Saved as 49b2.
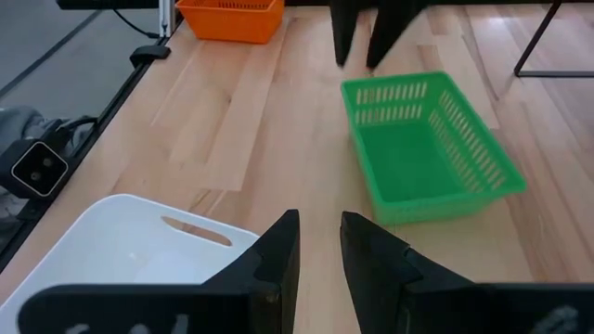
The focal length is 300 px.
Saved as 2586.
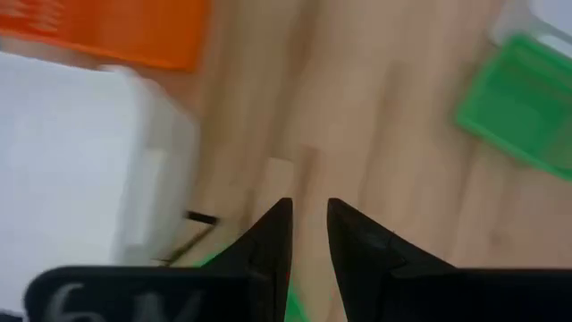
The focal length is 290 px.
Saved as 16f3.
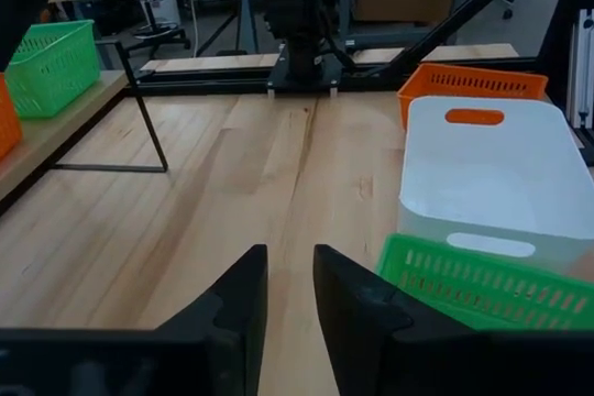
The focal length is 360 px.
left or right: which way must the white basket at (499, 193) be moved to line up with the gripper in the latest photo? left
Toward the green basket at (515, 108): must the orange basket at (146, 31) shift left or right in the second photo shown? right
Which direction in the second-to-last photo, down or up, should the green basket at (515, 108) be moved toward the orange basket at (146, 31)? up
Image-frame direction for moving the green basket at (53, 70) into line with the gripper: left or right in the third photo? right
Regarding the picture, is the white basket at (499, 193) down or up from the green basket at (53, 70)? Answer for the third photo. down
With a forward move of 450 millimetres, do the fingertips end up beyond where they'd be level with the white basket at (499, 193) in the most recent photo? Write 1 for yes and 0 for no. 1
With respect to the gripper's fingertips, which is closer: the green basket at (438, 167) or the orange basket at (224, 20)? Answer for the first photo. green basket
